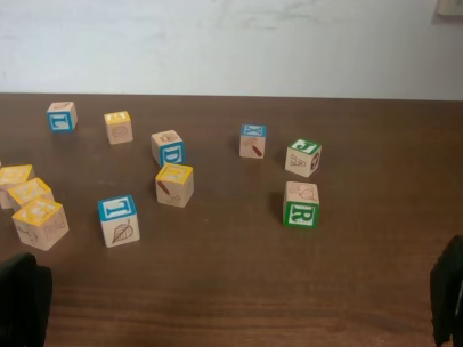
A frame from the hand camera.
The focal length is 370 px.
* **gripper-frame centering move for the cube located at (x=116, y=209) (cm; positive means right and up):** [-9.3, -11.8]
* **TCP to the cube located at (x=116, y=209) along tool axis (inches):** 7.8
